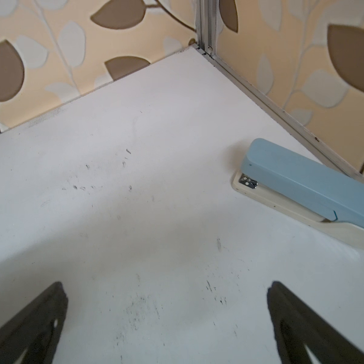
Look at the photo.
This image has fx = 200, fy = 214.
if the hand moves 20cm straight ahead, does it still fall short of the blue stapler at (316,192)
No.

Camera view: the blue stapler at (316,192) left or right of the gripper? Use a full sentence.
Relative to my fingers, the blue stapler at (316,192) is on my right.

